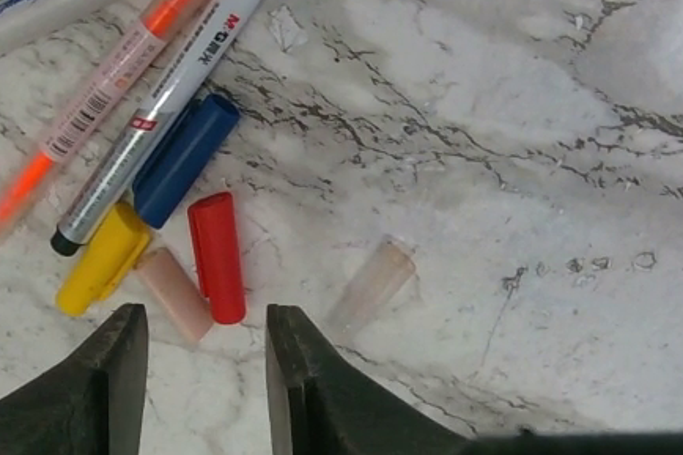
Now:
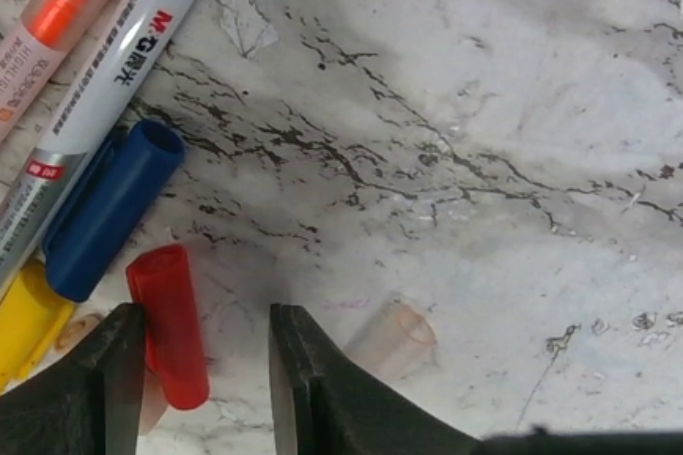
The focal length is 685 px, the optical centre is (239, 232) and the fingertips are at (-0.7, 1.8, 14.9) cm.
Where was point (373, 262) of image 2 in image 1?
[371, 209]
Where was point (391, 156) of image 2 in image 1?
[384, 127]
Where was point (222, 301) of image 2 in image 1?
[259, 239]
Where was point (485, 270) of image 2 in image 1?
[454, 218]
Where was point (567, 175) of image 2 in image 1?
[509, 144]
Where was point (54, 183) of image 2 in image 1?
[148, 134]
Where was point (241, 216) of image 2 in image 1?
[276, 170]
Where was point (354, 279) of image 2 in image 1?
[357, 223]
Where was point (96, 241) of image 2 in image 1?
[170, 184]
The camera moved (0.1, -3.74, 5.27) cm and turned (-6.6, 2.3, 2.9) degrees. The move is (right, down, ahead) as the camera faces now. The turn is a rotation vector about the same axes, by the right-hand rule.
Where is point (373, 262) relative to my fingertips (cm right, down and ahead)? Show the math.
Match in image 1: (371, 209)
Lens distortion: small
Without the rotation = (371, 209) rotated by (6.6, -2.3, -2.9) degrees = (341, 124)
Disparity in y = 124 - 262 = -138 px
Pixels from centre = 124 - 232 = -108 px
Depth = (focal length * move down - pixels from centre * move ahead) / disparity = (685 * (-3.74) - (-108) * 5.27) / (-138) = (-2561.9 - (-569.16)) / (-138) = -1992.74 / (-138) = 14.4 cm
Right of the camera = (x - centre x) * depth / focal length = (373 - 239) * 14.4 / 685 = 2.8 cm
Down from the camera = (y - centre y) * depth / focal length = (262 - 232) * 14.4 / 685 = 0.6 cm
Offset = (right, down, depth) - fingertips = (2.8, 0.6, 14.4) - (-0.7, 1.8, 14.9) = (3.5, -1.2, -0.5) cm
Between the fingers? maybe
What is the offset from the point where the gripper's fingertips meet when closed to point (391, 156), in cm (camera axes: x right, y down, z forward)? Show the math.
Match in image 1: (384, 127)
Lens distortion: small
Without the rotation = (384, 127) rotated by (6.6, -2.3, -2.9) degrees = (351, 39)
Disparity in y = 39 - 156 = -117 px
Pixels from centre = 39 - 232 = -193 px
Depth = (focal length * move down - pixels from centre * move ahead) / disparity = (685 * (-3.74) - (-193) * 5.27) / (-117) = (-2561.9 - (-1017.11)) / (-117) = -1544.79 / (-117) = 13.2 cm
Right of the camera = (x - centre x) * depth / focal length = (391 - 239) * 13.2 / 685 = 2.9 cm
Down from the camera = (y - centre y) * depth / focal length = (156 - 232) * 13.2 / 685 = -1.5 cm
Offset = (right, down, depth) - fingertips = (2.9, -1.5, 13.2) - (-0.7, 1.8, 14.9) = (3.6, -3.3, -1.7) cm
Between the fingers? no
